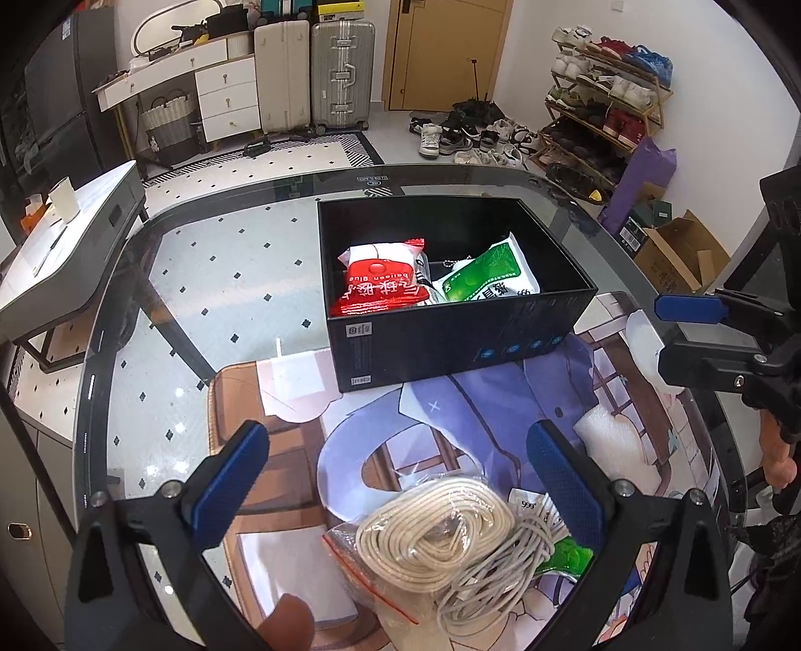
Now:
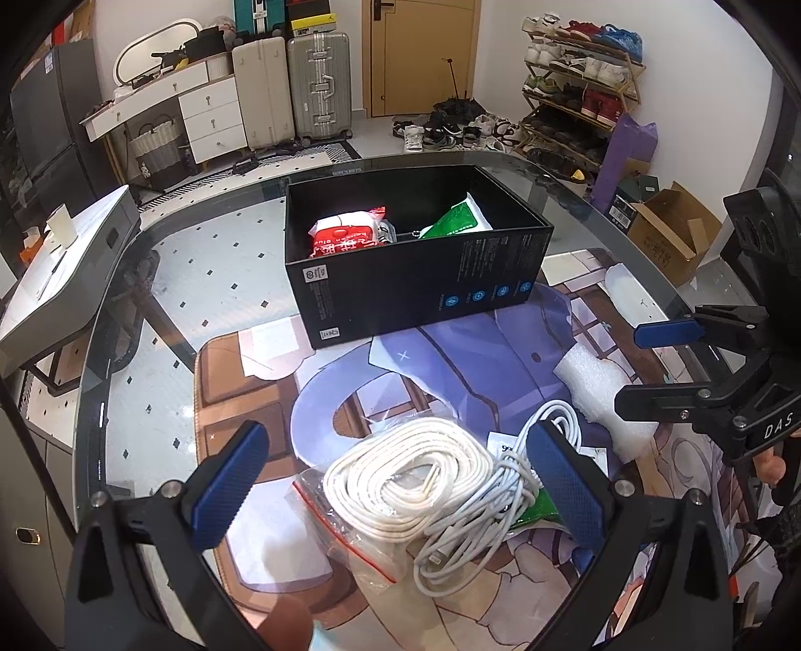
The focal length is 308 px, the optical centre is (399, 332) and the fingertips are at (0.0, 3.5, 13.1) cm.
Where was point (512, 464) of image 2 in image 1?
[532, 527]
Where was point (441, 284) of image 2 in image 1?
[481, 339]
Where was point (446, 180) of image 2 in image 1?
[487, 213]
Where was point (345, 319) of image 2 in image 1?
[380, 370]
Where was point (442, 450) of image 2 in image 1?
[469, 509]
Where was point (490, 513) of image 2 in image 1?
[509, 567]
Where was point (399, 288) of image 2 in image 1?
[440, 343]
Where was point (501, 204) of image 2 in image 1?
[548, 256]
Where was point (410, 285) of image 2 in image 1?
[451, 341]
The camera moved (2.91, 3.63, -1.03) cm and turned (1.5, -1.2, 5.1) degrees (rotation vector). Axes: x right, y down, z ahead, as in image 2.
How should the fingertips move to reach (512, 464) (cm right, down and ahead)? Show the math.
In image 1: (532, 527)
Lens distortion: too large to triangulate
Depth by eye ≈ 13.4 cm
Right of the camera ≈ 5.6 cm
Down from the camera ≈ 6.5 cm
From the fingertips = (right, down, depth) - fingertips = (5.6, 6.5, 13.4) - (0.0, 3.5, 13.1) = (5.6, 3.0, 0.3) cm
If I closed now, would that point be between the fingertips? no
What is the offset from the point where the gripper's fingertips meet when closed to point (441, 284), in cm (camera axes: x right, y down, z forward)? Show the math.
In image 1: (481, 339)
Lens distortion: small
Corrected for the turn = (481, 339) rotated by (-1.5, 1.2, -5.1) degrees = (489, 339)
Shift in y = 339 - 284 = 55 px
Pixels from centre = 339 - 332 = 7 px
Depth = (focal length * move down - pixels from centre * move ahead) / shift = (308 * 3.63 - 7 * (-1.03)) / 55 = (1118.04 - (-7.21)) / 55 = 1125.25 / 55 = 20.5 cm
Right of the camera = (x - centre x) * depth / focal length = (441 - 399) * 20.5 / 308 = 2.8 cm
Down from the camera = (y - centre y) * depth / focal length = (284 - 332) * 20.5 / 308 = -3.2 cm
From the fingertips = (right, down, depth) - fingertips = (2.8, -3.2, 20.5) - (0.0, 3.5, 13.1) = (2.8, -6.7, 7.4) cm
If I closed now, would that point be between the fingertips? no
